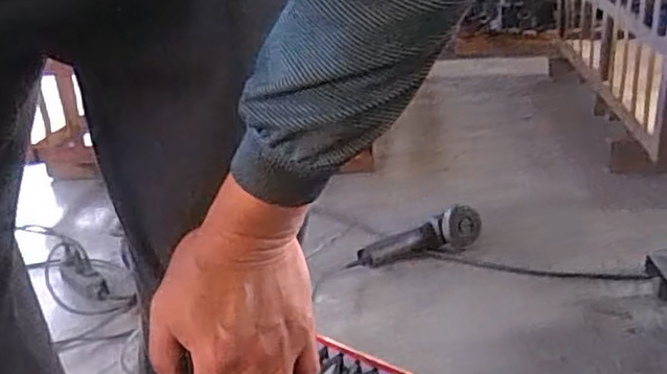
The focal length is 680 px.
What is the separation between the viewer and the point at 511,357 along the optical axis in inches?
46.84

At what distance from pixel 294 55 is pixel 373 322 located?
1.025m

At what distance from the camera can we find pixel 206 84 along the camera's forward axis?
46.8cm

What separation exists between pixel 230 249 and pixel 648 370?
923mm

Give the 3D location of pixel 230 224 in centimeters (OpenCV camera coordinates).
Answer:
(-6.5, 2.4, 43.1)

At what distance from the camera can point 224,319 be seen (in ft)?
1.396

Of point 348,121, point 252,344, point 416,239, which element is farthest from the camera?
point 416,239

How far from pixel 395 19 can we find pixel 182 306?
22.6cm

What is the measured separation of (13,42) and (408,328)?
0.976 meters

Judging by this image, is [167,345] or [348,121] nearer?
[348,121]

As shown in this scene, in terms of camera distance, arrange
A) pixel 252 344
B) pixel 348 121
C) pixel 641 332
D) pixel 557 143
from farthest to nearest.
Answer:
pixel 557 143 > pixel 641 332 > pixel 252 344 > pixel 348 121

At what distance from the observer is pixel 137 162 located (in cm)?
47.7

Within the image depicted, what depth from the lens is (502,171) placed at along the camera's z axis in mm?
2029

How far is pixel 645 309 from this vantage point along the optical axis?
123.7 centimetres

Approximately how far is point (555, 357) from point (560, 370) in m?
0.035

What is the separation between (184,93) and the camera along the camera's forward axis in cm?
47.0

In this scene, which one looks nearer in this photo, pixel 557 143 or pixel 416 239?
pixel 416 239

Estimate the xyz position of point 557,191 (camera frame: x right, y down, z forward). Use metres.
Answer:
(0.619, 0.013, 1.873)

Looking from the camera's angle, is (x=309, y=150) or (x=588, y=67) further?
(x=588, y=67)

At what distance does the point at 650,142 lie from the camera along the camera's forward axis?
5.486ft

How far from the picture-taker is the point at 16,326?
0.543 meters

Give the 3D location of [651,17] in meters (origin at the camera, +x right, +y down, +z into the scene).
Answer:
(0.760, -0.406, 1.620)

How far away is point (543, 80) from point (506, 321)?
1387mm
